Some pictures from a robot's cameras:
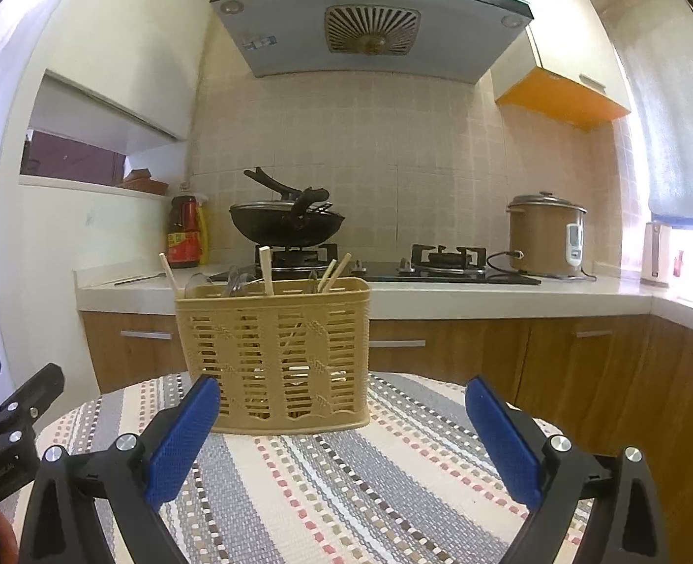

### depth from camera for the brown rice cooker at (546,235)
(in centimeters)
Estimated at 73.6 cm.

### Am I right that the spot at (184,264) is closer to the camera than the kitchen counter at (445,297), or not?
Nope.

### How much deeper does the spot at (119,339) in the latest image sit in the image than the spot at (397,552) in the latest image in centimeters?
The spot at (119,339) in the latest image is farther by 37.9 cm.

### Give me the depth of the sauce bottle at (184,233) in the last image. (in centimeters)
The camera is 87.6 cm from the sauce bottle at (184,233) in the last image.

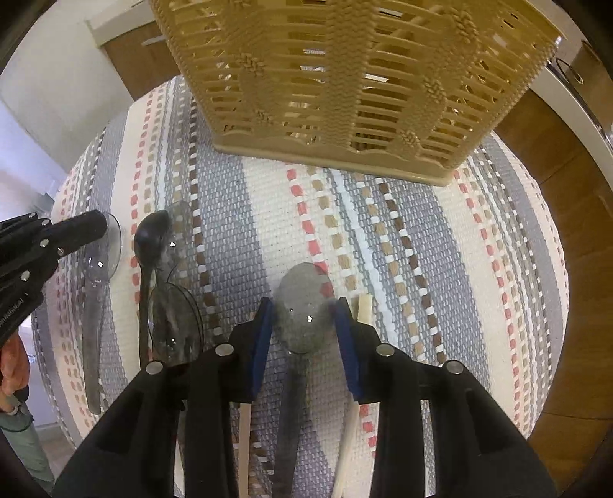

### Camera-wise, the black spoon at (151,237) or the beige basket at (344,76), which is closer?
It's the beige basket.

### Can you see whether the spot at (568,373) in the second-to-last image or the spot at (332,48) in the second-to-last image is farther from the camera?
Farther: the spot at (332,48) in the second-to-last image

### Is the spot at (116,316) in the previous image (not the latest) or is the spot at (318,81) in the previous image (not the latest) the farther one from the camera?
It would be the spot at (318,81) in the previous image (not the latest).

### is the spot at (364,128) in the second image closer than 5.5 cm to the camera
Nope.

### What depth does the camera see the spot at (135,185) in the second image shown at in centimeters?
Approximately 15.3 cm.

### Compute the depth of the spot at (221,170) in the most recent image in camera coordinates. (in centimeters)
Estimated at 15.3 cm.

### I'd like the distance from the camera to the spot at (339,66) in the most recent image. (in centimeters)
Roughly 7.8 cm.

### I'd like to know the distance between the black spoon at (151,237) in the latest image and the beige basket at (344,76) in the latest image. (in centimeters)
roughly 14.5 cm

